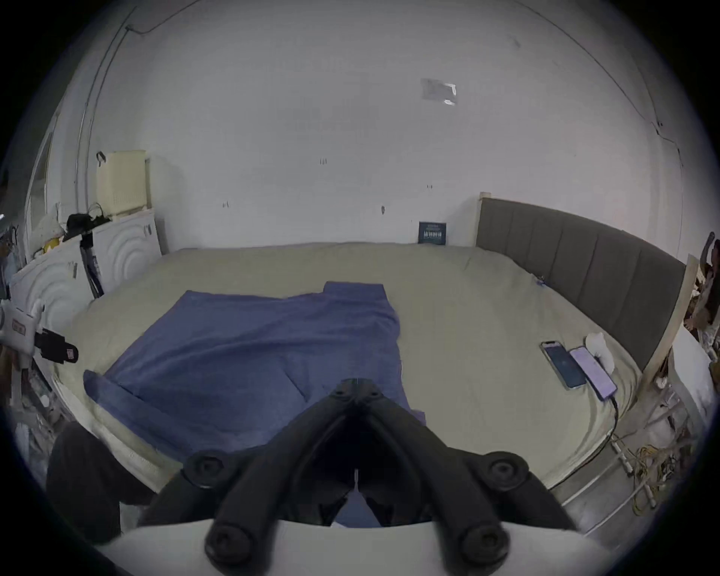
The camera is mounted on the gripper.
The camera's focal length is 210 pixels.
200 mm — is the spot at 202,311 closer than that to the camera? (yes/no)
No.
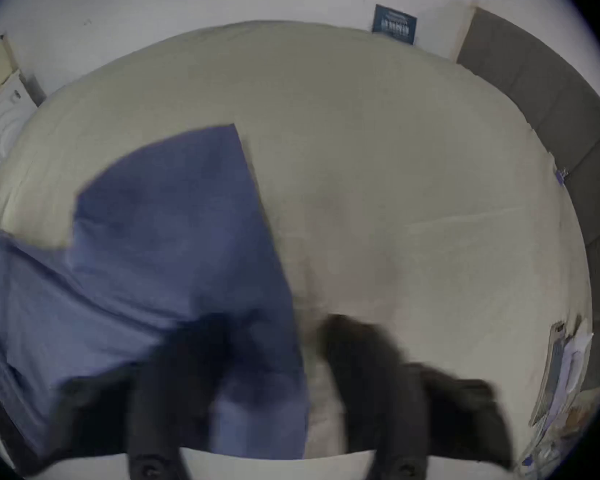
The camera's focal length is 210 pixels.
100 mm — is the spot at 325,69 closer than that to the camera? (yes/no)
No.
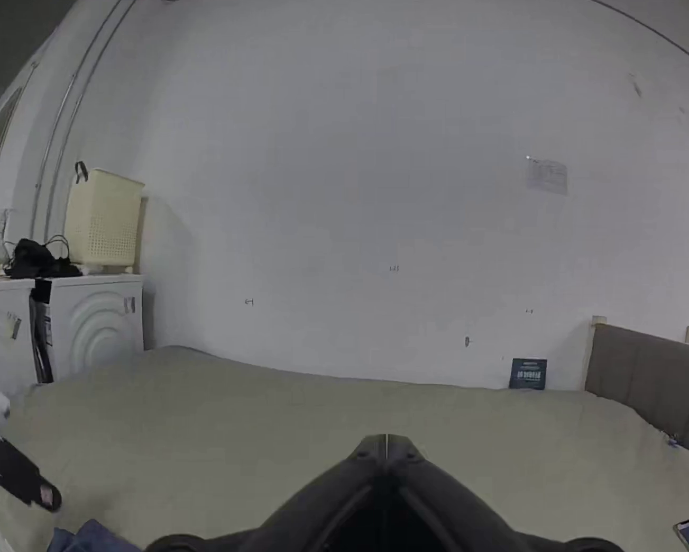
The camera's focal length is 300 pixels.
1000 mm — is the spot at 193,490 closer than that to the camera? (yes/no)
Yes.
